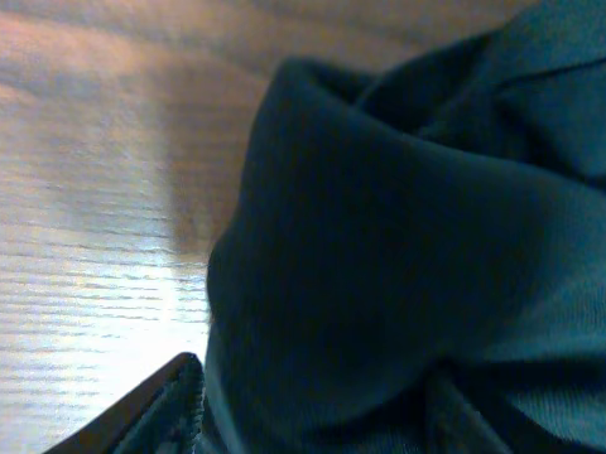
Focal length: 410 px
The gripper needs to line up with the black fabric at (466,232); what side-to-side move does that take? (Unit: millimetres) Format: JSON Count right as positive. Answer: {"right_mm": 43}
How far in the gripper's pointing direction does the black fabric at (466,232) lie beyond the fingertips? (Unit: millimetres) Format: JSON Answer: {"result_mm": 24}
